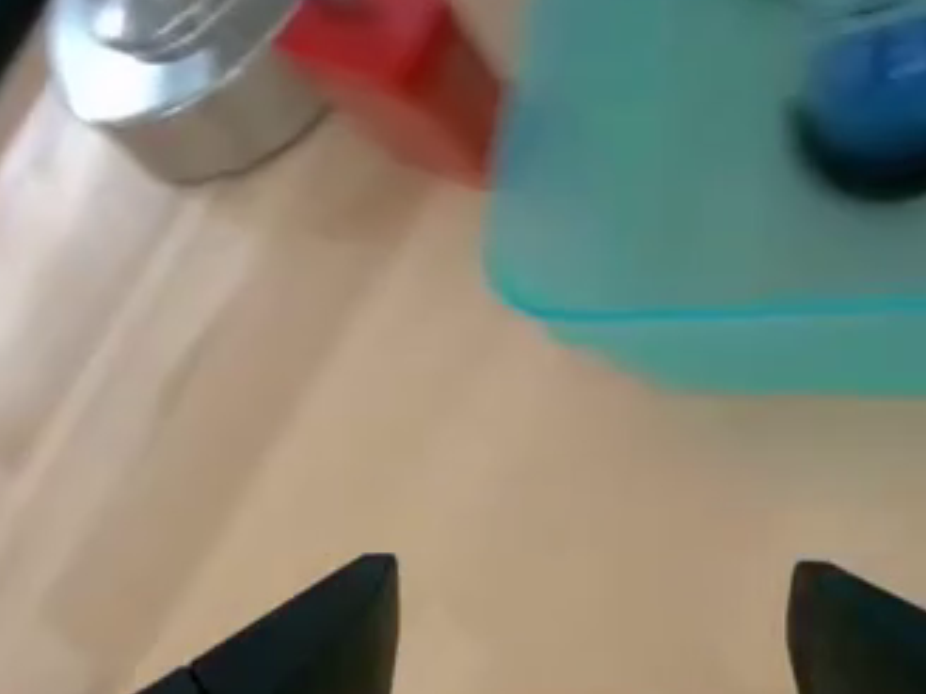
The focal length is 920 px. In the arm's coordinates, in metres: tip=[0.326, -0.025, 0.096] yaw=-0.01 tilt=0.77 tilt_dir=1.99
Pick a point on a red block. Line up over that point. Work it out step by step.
Red block: at (374, 38)
Spot straight below the gripper: (733, 669)
Gap right in the image ≈ -0.065 m
Gap up in the image ≈ 0.148 m
Image right, in the arm's axes = (cos(yaw), sin(yaw)) = (cos(-0.01), sin(-0.01)) = (1.000, -0.010)
Image up, in the arm's axes = (-sin(yaw), cos(yaw)) = (0.010, 1.000)
Move = gap right * image right + gap up * image up = -0.065 * (1.000, -0.010) + 0.148 * (0.010, 1.000) = (-0.064, 0.149) m
New position = tip + move = (0.326, -0.025) + (-0.064, 0.149) = (0.262, 0.124) m
Length of the move = sqrt((-0.064)^2 + 0.149^2) = 0.162 m
Lined up before moving (within 0.02 m)? 0.162 >= 0.02, so no
